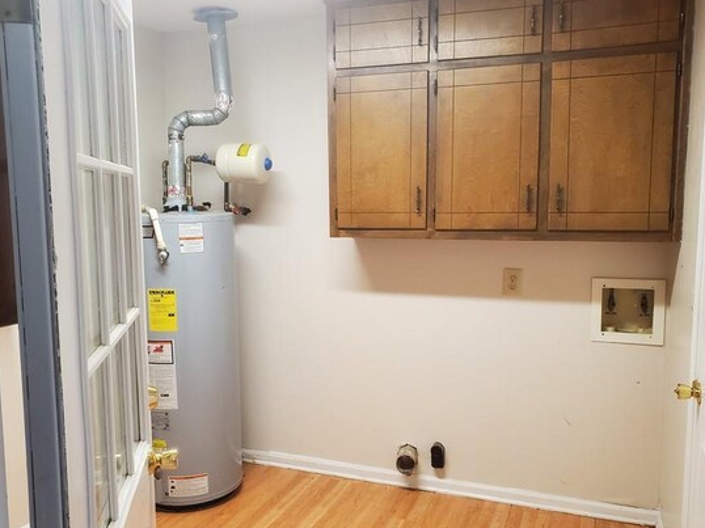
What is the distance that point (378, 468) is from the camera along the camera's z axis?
301 cm

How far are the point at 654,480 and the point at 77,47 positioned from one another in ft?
8.86

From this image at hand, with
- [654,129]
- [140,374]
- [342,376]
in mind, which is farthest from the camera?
[342,376]

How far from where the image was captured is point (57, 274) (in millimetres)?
725

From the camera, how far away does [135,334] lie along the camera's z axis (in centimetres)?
135

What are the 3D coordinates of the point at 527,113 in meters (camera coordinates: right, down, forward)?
(0.70, -0.60, 2.31)

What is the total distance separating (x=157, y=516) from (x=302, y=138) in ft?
6.30

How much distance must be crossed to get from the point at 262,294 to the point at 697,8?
7.52 feet

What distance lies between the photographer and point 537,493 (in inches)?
107

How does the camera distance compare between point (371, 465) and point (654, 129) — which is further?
point (371, 465)

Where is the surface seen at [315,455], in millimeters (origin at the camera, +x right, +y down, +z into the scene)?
(-197, 1018, 3137)

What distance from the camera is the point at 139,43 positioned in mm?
2974

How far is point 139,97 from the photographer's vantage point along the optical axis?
299 cm

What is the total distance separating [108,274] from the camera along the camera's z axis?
1142mm

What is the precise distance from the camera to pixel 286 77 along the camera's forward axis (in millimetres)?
2970

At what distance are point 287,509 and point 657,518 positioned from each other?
164 cm

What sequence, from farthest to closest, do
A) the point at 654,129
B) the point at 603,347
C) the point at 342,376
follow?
the point at 342,376 > the point at 603,347 > the point at 654,129

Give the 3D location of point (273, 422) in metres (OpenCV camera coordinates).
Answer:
(-0.43, 0.86, 3.21)

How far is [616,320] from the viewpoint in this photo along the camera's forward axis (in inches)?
101

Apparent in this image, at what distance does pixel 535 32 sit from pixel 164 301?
6.44 ft

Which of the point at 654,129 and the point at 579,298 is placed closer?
the point at 654,129

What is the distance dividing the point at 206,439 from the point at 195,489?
23 cm
